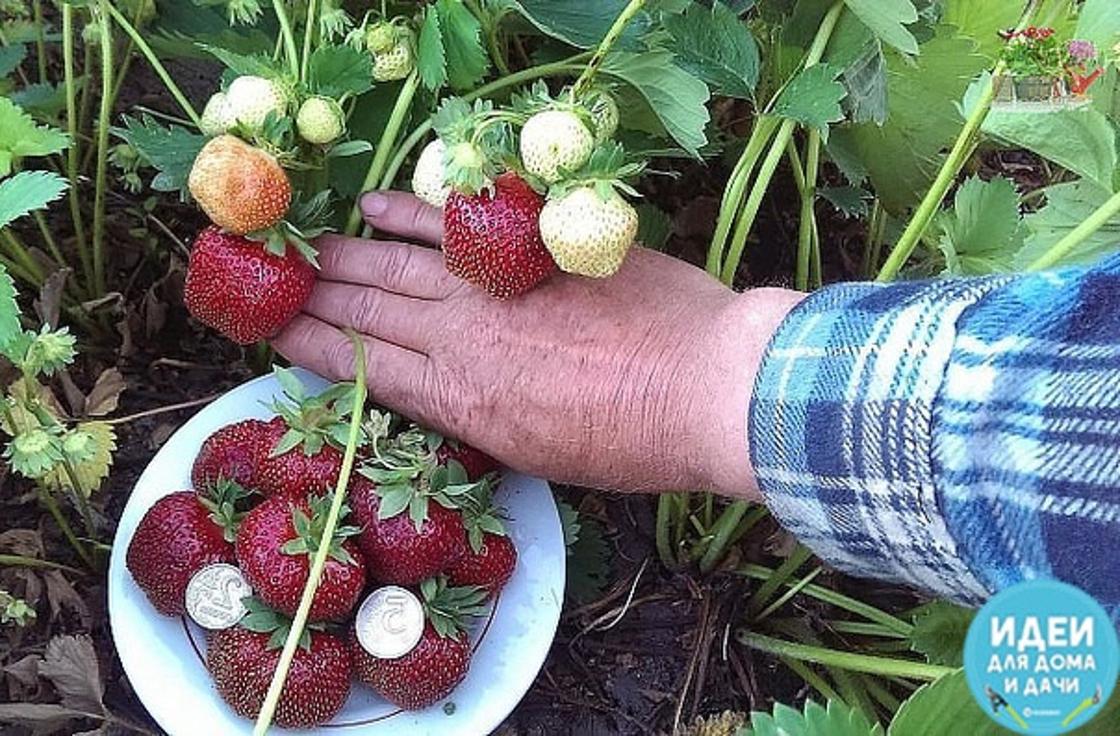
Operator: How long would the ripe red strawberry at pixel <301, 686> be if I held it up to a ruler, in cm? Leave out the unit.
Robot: 5.1
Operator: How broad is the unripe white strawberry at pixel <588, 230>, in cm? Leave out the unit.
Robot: 3.2
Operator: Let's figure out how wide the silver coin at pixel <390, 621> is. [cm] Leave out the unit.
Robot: 2.4
